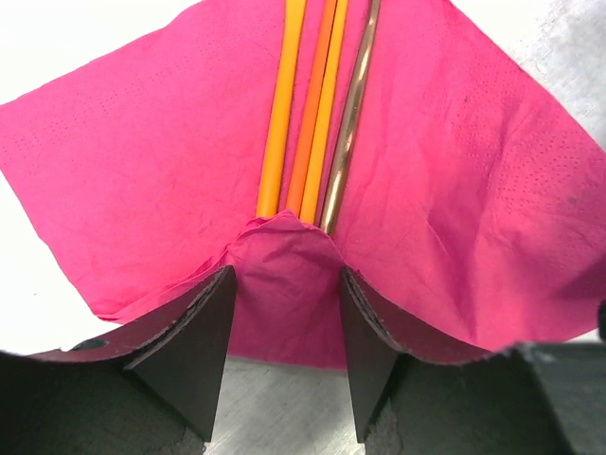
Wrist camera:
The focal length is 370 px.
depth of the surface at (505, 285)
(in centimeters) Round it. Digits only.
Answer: 16
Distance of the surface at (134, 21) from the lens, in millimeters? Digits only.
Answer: 159
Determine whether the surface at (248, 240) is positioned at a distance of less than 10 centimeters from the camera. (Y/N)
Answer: N
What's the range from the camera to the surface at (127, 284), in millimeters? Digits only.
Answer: 148
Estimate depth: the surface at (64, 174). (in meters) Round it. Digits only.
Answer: 0.15
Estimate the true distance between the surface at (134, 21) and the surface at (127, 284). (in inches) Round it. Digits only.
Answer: 4
